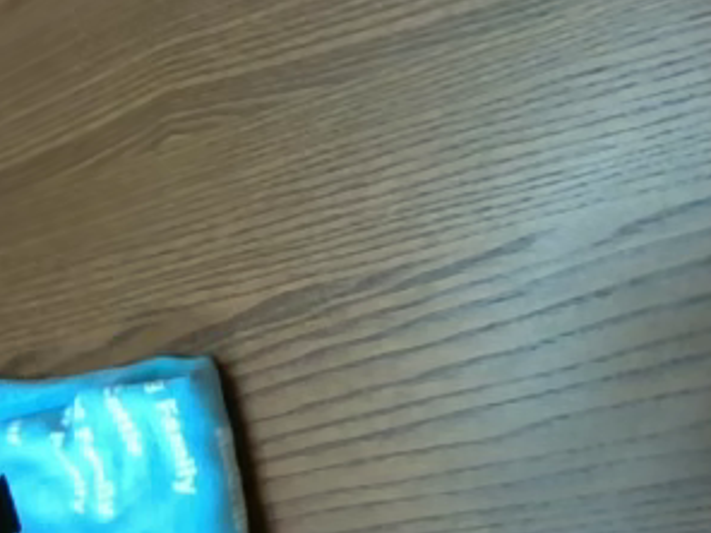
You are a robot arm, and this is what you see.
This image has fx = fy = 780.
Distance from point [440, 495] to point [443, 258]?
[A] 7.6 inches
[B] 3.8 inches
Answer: B
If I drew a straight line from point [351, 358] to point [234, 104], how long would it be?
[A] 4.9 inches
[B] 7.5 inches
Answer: A
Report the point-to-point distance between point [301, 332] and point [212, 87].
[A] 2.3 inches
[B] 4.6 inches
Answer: B
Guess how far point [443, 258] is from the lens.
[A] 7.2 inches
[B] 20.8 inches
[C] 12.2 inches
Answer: C
